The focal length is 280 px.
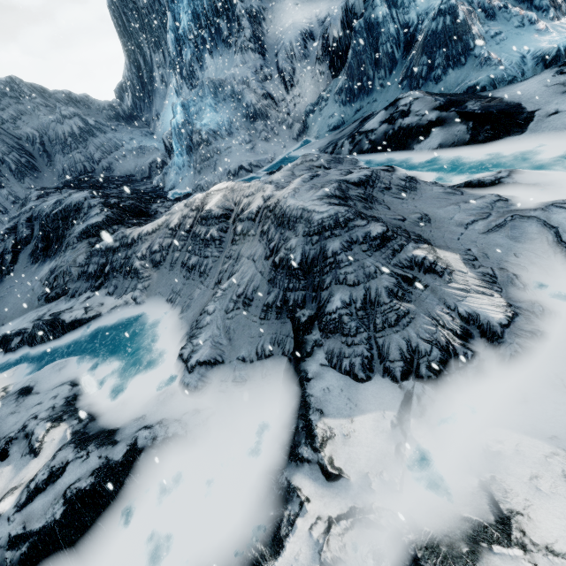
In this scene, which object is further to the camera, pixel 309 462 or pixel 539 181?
pixel 539 181

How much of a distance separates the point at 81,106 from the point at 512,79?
39926mm

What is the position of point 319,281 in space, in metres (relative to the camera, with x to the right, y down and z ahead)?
(0.63, -0.02, 4.84)

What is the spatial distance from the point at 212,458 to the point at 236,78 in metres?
20.2

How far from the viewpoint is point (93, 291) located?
9.79 metres

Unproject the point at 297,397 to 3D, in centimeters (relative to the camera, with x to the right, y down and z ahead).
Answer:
(21, 168, 414)

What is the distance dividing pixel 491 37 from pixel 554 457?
16.1 metres

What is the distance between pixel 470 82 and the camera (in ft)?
35.3

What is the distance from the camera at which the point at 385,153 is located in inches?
403

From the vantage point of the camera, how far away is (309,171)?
9844mm

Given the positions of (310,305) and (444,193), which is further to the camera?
(444,193)

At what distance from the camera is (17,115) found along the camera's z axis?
2667 cm

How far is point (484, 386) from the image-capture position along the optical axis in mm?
3564

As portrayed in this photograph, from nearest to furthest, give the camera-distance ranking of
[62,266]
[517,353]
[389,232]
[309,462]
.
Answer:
1. [309,462]
2. [517,353]
3. [389,232]
4. [62,266]

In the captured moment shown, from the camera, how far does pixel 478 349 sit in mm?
3746

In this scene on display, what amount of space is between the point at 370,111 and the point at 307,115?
3.98 m

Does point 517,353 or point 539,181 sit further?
point 539,181

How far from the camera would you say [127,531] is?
3.79 m

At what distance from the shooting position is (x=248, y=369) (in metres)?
4.86

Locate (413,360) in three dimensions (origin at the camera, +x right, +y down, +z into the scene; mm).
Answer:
(1755, 1041, 3807)

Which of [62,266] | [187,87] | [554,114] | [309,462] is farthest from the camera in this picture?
[187,87]

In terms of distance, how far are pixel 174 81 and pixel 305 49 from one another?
49.2 feet

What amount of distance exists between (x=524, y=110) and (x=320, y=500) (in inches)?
421
